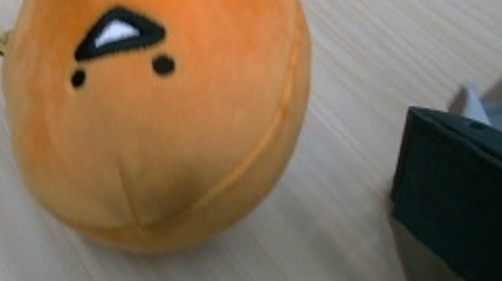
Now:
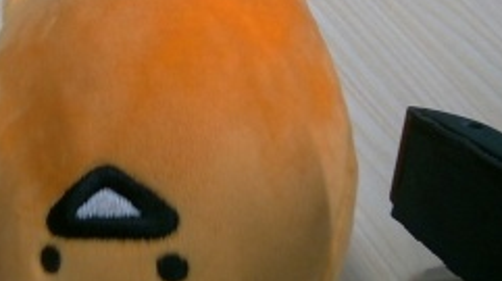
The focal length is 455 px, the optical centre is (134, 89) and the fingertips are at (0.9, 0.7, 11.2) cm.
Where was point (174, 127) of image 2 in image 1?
out of view
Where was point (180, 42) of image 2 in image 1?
out of view
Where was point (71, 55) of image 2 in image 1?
out of view
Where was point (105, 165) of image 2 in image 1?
[113, 7]
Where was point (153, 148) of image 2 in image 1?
out of view
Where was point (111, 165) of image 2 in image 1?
[117, 5]
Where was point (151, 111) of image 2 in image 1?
out of view
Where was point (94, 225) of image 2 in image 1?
[108, 49]
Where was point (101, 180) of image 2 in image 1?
[111, 16]
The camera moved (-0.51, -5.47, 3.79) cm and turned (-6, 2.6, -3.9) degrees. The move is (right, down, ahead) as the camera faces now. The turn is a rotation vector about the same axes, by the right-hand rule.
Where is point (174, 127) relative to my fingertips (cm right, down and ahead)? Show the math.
Match in image 1: out of view, so can't triangulate
Depth by eye ≈ 9.4 cm
Right of the camera = (x − centre x) × depth / focal length = (174 − 134) × 9.4 / 455 = 0.8 cm
Down from the camera = (y − centre y) × depth / focal length = (127 − 89) × 9.4 / 455 = 0.8 cm
From the fingertips = (right, down, depth) − fingertips = (0.8, 0.8, 9.4) − (0.9, 0.7, 11.2) = (-0.1, 0.1, -1.8) cm
If I closed now, would that point be between the fingertips? yes
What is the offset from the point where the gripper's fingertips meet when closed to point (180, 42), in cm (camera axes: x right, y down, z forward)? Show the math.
Match in image 1: out of view, so can't triangulate
Depth by eye ≈ 10.1 cm
Right of the camera = (x − centre x) × depth / focal length = (180 − 134) × 10.1 / 455 = 1.0 cm
Down from the camera = (y − centre y) × depth / focal length = (42 − 89) × 10.1 / 455 = -1.0 cm
From the fingertips = (right, down, depth) − fingertips = (1.0, -1.0, 10.1) − (0.9, 0.7, 11.2) = (0.1, -1.7, -1.1) cm
If I closed now, would that point be between the fingertips? no
